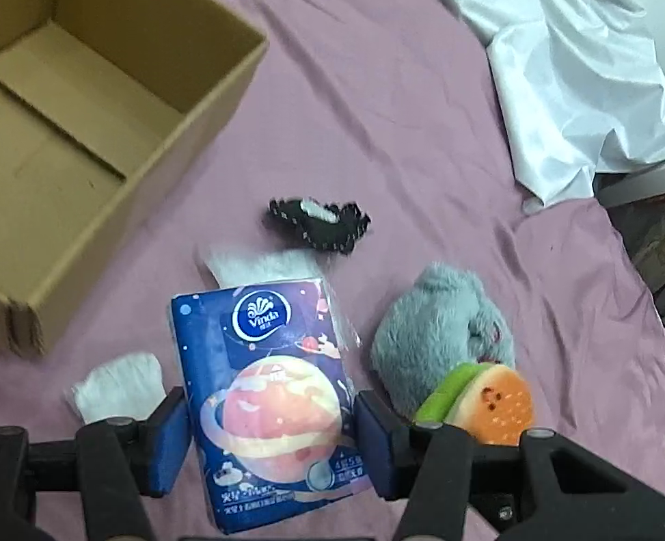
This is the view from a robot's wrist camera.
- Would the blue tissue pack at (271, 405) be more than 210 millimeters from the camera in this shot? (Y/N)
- N
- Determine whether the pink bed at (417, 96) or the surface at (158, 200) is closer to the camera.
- That's the surface at (158, 200).
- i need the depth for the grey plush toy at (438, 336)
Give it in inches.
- It's about 10.9 inches away.
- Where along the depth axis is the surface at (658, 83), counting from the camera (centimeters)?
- Somewhere near 62.2 centimeters.
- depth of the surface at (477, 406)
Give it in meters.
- Somewhere near 0.179 meters.
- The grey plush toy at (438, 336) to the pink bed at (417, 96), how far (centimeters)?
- 28.6 centimeters
